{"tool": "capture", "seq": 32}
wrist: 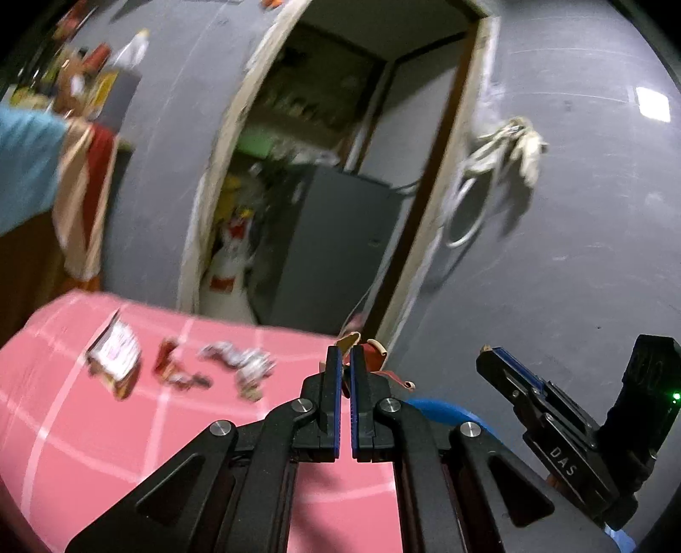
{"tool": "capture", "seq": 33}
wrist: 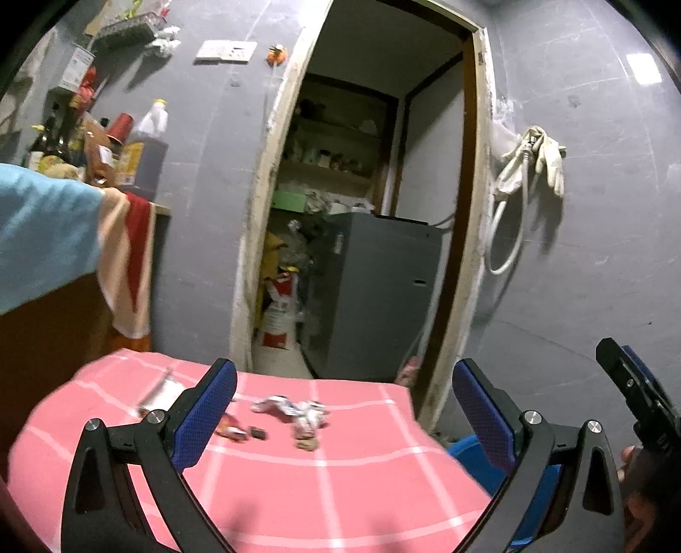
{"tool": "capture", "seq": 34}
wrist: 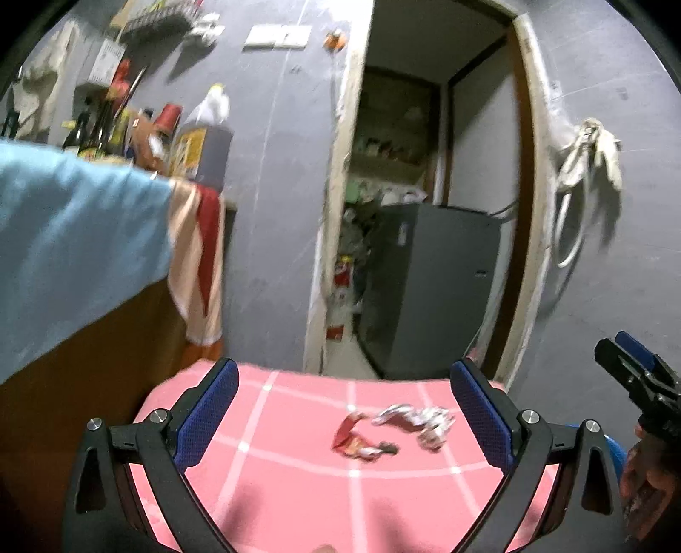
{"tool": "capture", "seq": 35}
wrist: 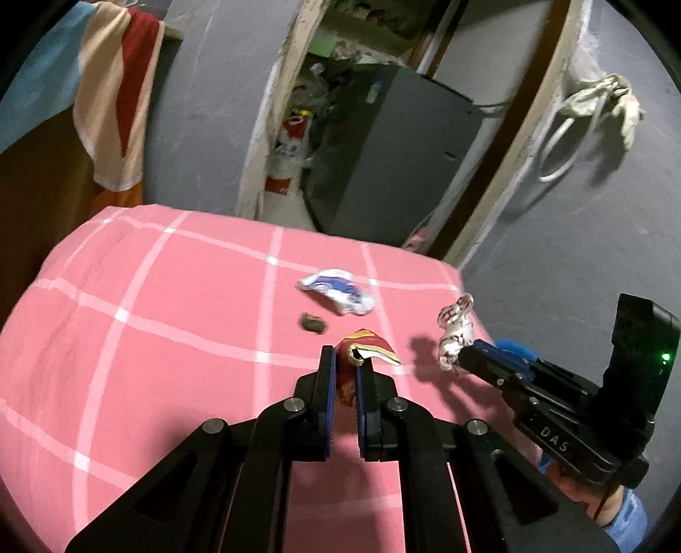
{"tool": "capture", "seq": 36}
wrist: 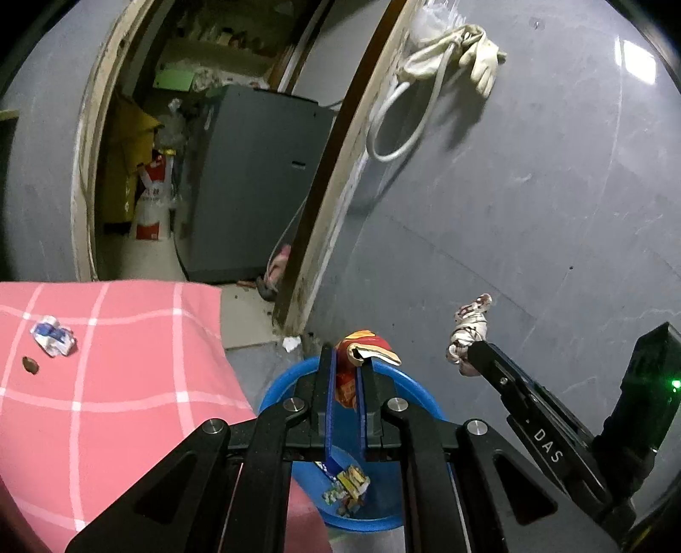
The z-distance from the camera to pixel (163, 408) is 15 centimetres.
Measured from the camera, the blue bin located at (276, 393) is 31 centimetres away.
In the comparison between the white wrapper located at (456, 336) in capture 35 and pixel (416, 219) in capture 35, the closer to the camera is the white wrapper located at (456, 336) in capture 35.
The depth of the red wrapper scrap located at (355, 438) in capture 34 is 23 centimetres.
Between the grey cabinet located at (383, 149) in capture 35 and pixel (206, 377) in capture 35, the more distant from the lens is the grey cabinet located at (383, 149) in capture 35.
